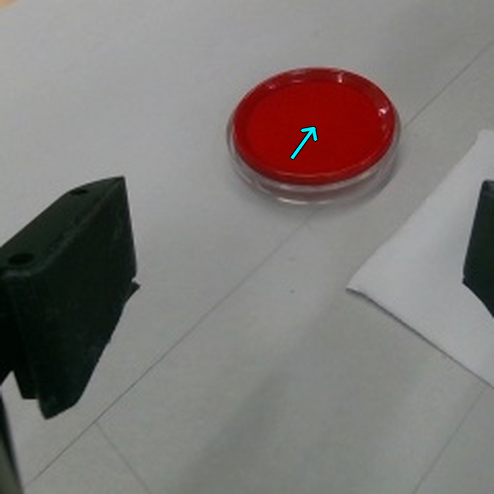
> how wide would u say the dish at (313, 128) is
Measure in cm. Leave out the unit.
7.6
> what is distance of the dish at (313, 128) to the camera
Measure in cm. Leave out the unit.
20.7
